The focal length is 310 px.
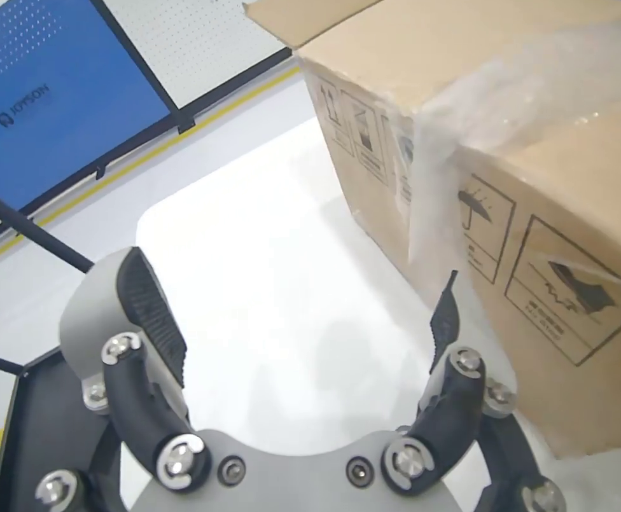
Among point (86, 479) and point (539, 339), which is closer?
point (86, 479)

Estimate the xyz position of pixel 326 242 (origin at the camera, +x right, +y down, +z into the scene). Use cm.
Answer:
(1.6, -1.3, 30.4)

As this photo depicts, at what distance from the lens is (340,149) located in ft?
0.723

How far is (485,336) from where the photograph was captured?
9.5 cm

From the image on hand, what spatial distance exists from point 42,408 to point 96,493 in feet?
2.447

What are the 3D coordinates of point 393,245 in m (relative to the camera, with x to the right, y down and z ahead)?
(0.063, -0.008, 0.235)

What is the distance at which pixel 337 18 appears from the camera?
7.24 inches

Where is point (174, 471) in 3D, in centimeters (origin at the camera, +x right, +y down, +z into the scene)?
(-2.5, 4.0, 5.4)

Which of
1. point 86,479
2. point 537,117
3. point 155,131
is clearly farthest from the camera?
point 155,131

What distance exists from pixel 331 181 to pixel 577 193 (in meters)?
0.291

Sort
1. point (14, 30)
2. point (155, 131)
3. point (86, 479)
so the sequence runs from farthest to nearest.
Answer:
point (155, 131) → point (14, 30) → point (86, 479)

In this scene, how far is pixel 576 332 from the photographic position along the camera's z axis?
0.095 m

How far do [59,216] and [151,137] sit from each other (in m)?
0.865

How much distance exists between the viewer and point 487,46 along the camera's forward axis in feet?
0.404

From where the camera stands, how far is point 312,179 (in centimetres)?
36.5

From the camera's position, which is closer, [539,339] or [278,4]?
[539,339]

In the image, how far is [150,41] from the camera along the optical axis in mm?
1735

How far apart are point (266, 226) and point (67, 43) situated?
2.165 metres

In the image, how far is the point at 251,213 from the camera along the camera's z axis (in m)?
0.368

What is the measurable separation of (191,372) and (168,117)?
88.97 inches

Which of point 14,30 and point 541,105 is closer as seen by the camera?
point 541,105

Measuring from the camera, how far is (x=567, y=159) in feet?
0.260

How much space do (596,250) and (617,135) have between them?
0.114ft
